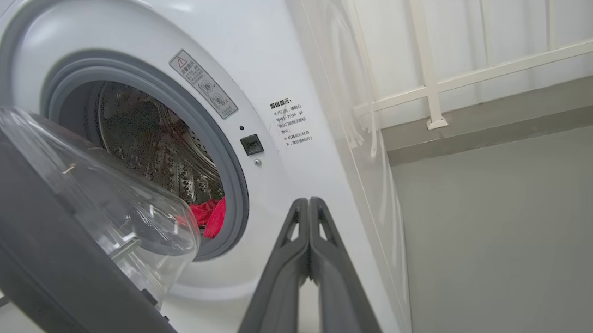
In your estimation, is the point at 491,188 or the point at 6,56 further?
the point at 491,188

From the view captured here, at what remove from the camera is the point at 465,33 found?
0.845m

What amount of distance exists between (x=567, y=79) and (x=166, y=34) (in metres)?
1.241

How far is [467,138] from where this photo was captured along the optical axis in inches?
33.95

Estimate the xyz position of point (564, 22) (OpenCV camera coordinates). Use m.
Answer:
(0.840, -0.453, 0.773)

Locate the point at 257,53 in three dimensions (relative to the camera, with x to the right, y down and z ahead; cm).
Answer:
(-3.4, -9.8, 22.8)

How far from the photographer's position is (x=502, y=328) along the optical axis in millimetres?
422

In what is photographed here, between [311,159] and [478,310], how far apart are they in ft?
1.470

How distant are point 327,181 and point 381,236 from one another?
12.4cm

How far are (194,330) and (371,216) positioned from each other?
444 millimetres

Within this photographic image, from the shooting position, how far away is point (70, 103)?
13.95 inches

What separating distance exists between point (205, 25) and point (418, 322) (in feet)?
1.871

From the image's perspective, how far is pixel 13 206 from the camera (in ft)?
0.416

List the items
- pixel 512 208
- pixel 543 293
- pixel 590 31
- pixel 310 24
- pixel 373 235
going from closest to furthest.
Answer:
pixel 310 24 → pixel 373 235 → pixel 543 293 → pixel 512 208 → pixel 590 31

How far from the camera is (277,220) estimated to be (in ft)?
1.121

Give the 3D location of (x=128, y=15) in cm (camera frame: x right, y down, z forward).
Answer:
(-16.4, -14.8, 25.4)

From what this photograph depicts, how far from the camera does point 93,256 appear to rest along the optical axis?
0.141m

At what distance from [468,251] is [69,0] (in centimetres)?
77.0

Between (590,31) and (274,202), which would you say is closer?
(274,202)

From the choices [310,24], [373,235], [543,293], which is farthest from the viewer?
[543,293]

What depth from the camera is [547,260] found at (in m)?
0.485

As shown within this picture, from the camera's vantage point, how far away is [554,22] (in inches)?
30.22

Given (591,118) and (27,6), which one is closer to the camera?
(27,6)
